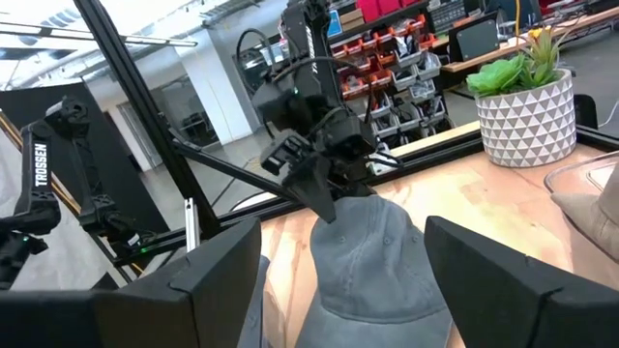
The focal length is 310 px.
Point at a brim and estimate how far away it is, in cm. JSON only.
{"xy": [330, 332], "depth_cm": 32.1}
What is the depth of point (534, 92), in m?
0.445
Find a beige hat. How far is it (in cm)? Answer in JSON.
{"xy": [592, 211], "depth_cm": 21.6}
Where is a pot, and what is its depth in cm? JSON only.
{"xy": [527, 119], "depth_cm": 46.2}
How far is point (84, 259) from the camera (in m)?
1.744
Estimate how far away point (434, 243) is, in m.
0.097
